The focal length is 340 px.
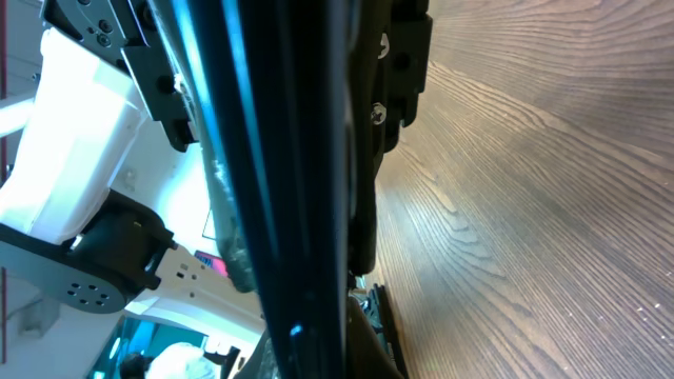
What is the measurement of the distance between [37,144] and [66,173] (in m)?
0.024

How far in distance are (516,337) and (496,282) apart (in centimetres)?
6.1

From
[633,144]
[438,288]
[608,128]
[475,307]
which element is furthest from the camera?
[438,288]

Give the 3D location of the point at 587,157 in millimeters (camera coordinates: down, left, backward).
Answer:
(-29, -233, -312)

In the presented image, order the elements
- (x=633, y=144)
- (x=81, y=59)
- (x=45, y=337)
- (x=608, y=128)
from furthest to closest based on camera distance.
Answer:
(x=45, y=337), (x=608, y=128), (x=633, y=144), (x=81, y=59)

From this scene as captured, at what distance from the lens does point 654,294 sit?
233mm

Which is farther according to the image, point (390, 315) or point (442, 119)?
point (442, 119)

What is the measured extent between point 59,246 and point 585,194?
17.71 inches

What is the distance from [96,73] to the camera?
0.189 m

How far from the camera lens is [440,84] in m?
0.654

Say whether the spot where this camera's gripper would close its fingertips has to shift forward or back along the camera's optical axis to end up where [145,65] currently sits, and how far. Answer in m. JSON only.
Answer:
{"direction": "forward", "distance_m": 0.018}

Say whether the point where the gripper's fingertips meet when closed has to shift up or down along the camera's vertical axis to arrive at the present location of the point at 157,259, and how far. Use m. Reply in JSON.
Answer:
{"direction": "down", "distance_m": 0.035}

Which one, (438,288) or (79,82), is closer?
(79,82)

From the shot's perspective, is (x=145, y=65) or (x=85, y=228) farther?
(x=85, y=228)

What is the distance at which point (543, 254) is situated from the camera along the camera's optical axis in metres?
0.323

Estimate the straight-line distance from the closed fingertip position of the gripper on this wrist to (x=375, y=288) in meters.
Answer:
0.539

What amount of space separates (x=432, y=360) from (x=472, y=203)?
206mm

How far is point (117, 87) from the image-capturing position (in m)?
0.195

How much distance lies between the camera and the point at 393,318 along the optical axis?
546mm

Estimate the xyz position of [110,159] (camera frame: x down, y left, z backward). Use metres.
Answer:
(-0.020, 0.154, -0.234)

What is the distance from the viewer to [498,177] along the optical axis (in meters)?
0.417

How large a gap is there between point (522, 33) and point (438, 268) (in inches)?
13.48

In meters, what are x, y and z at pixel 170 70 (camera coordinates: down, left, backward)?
(-0.040, 0.056, -0.115)

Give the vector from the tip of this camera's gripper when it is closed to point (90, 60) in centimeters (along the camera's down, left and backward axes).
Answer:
(-10.5, 13.3, -9.0)

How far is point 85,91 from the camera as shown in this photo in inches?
7.76

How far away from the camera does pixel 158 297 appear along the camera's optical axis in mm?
320

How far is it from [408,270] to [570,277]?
0.913 feet
